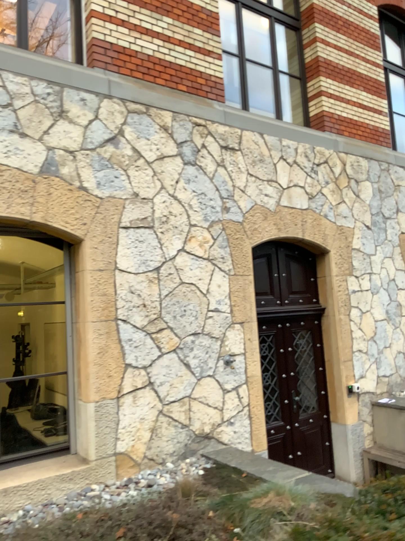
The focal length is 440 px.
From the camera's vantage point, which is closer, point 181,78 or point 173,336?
point 173,336

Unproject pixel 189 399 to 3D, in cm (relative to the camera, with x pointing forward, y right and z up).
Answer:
(420, -11, -127)

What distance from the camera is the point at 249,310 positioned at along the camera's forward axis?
4770mm

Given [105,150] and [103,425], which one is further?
[105,150]

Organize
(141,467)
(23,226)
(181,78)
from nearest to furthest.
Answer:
(23,226) < (141,467) < (181,78)

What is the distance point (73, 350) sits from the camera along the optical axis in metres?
3.83

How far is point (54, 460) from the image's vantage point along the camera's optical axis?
357 centimetres

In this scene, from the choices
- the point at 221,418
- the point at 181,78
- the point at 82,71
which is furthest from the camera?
the point at 181,78

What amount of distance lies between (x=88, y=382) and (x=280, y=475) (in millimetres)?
1715

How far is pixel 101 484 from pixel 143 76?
3.78m

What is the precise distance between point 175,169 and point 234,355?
1.98 meters

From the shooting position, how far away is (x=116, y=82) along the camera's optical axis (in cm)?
418

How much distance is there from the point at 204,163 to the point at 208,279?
1223 mm

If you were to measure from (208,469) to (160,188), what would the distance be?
257 cm

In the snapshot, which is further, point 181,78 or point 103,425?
point 181,78

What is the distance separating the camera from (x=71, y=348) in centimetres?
385

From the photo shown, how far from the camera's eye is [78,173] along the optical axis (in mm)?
3832

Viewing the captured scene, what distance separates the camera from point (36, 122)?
3660 mm

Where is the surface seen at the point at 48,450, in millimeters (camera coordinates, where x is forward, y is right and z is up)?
(3725, -1283, -1552)

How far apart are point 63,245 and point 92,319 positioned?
0.70 m

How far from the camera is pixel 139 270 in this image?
4082 millimetres

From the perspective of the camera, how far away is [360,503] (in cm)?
136

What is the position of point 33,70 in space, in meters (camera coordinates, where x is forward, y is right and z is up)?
(3.69, -1.40, 1.62)
